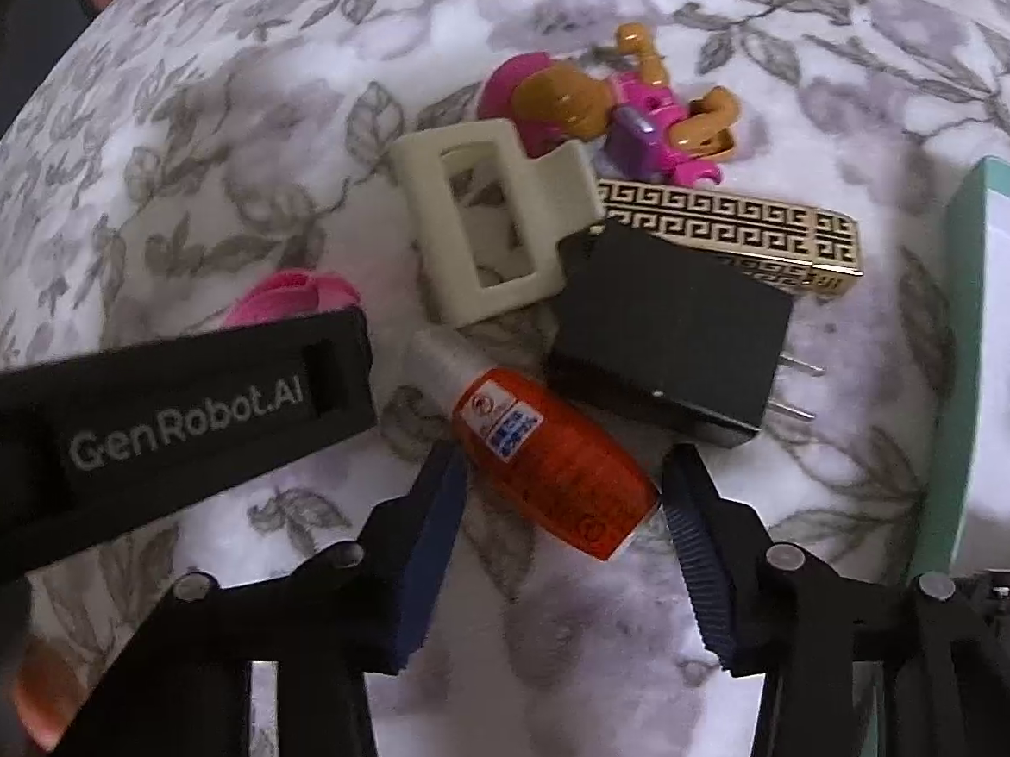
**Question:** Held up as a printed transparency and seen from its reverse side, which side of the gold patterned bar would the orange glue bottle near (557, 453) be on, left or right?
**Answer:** right

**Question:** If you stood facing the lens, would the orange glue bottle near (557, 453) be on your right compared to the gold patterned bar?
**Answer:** yes

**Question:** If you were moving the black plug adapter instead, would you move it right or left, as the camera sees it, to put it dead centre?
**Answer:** left

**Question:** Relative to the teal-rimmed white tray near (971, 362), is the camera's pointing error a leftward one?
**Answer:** yes

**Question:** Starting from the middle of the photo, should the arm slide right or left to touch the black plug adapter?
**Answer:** right

